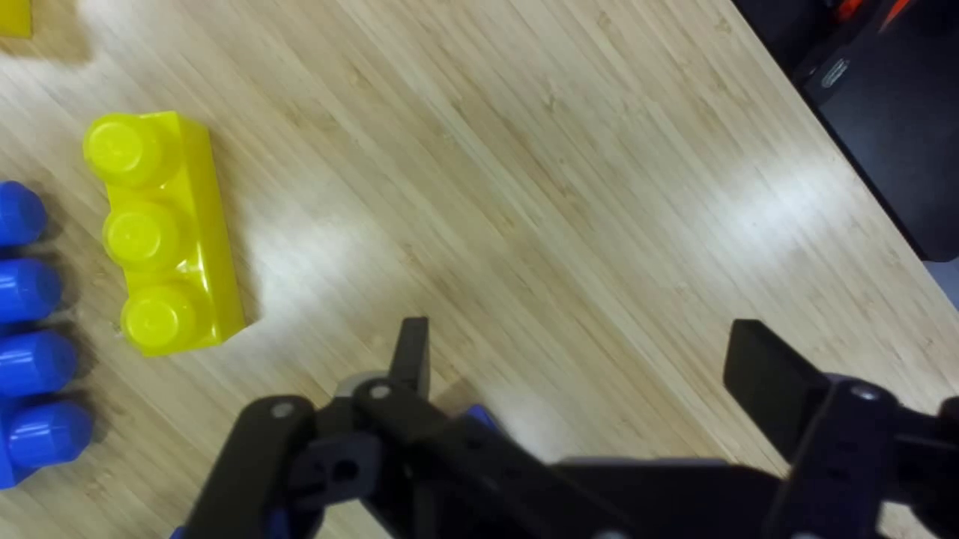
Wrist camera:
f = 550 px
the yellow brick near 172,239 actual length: 9.2 cm
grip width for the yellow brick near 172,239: 5.2 cm
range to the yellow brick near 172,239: 21.1 cm
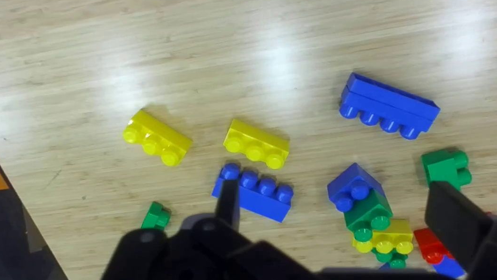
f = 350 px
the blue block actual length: 13.6 cm
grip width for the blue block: 6.1 cm
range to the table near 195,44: 49.5 cm
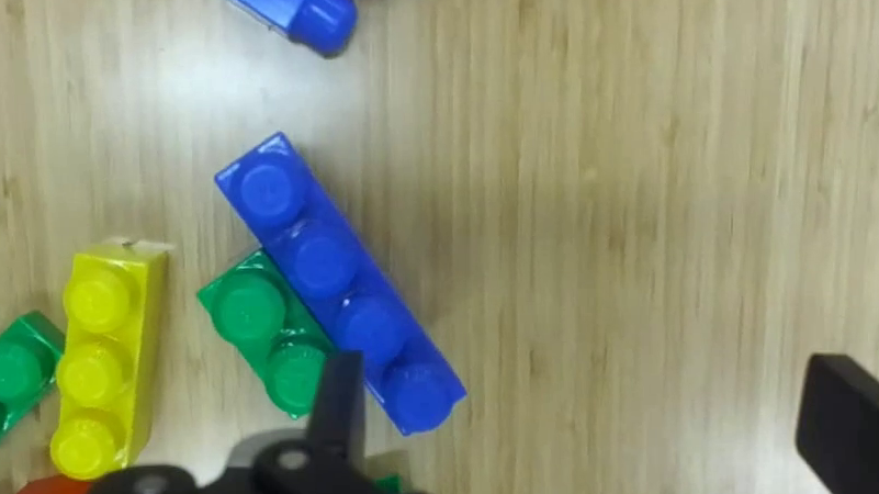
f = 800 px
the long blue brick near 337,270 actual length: 12.0 cm
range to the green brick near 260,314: 28.8 cm
